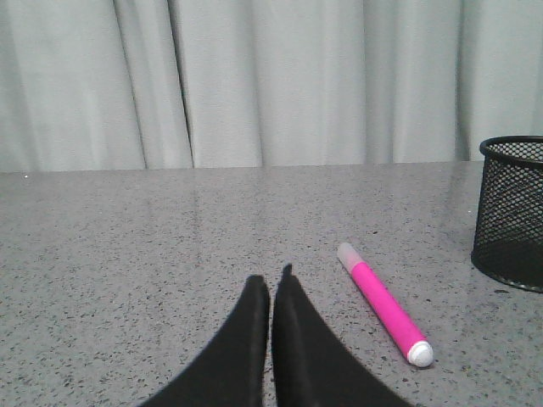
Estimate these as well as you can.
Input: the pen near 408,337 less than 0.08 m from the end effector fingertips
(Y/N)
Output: N
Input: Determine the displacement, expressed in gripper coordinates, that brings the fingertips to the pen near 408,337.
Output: 0.080 m to the right, 0.094 m down and 0.098 m forward
